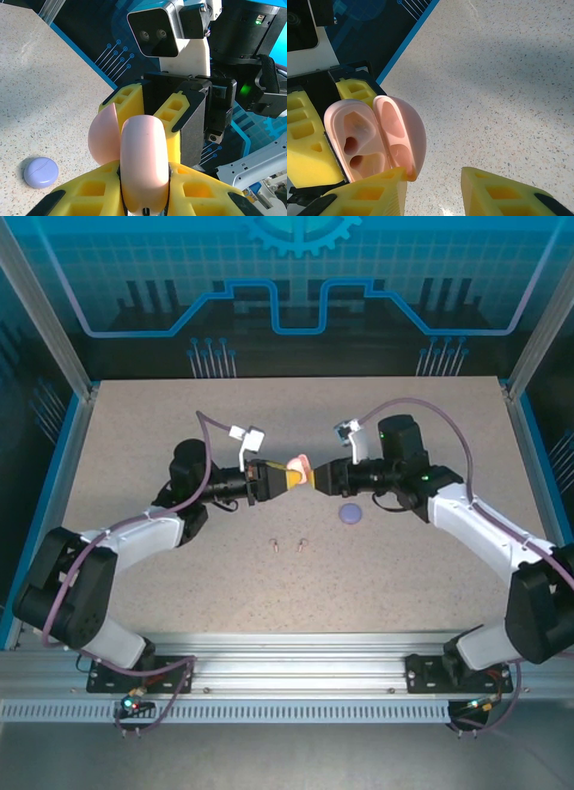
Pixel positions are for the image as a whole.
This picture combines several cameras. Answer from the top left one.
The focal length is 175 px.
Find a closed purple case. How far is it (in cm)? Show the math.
Pixel: (40, 172)
Edges: (40, 157), (40, 188)
Size in the image = 188 - 157 = 31 px
Real size ≈ 4.7 cm
Depth = focal length × real size / size in the image = 175 × 4.7 / 31 = 26.5 cm
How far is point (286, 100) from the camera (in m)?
0.207
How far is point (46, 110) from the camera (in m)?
0.376
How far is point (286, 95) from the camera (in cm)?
20.1
